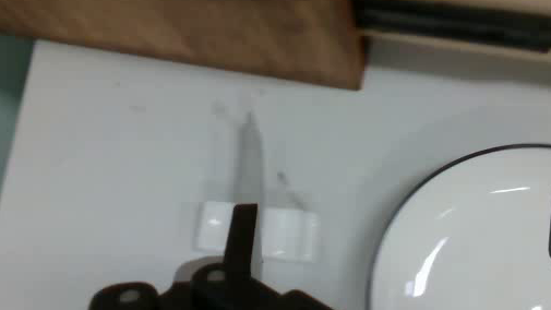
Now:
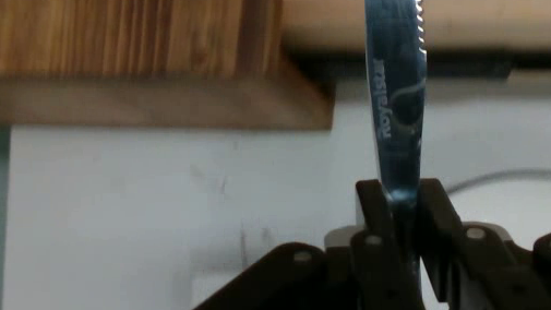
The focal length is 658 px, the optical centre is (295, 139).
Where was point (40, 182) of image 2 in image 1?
[57, 102]
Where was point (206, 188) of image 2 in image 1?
[226, 129]
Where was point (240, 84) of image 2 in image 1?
[300, 0]
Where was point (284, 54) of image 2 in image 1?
out of view
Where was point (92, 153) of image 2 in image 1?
[115, 80]
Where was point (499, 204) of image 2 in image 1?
[518, 180]
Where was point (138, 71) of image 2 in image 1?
out of view
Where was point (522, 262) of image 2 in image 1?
on the gripper
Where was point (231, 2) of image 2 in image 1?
out of view
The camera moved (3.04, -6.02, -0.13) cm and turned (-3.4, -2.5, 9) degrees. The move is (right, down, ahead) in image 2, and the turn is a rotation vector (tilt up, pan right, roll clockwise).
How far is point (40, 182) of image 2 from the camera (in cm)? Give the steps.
Match in image 1: (57, 102)
Lens distortion: small
Without the rotation = (57, 102) rotated by (3.4, 2.5, -9) degrees = (82, 99)
Parallax in y = 99 − 182 = -83 px
Pixels from centre = 99 − 139 = -40 px
Depth = (focal length × move down − pixels from centre × move ahead) ÷ parallax = (658 × (-6.02) − (-40) × (-0.13)) ÷ (-83) = (-3961.16 − 5.2) ÷ (-83) = -3966.36 ÷ (-83) = 47.8 cm
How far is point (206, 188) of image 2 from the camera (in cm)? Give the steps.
Match in image 1: (226, 129)
Lens distortion: small
Without the rotation = (226, 129) rotated by (3.4, 2.5, -9) degrees = (251, 99)
Parallax in y = 99 − 188 = -89 px
Pixels from centre = 99 − 139 = -40 px
Depth = (focal length × move down − pixels from centre × move ahead) ÷ parallax = (658 × (-6.02) − (-40) × (-0.13)) ÷ (-89) = (-3961.16 − 5.2) ÷ (-89) = -3966.36 ÷ (-89) = 44.6 cm
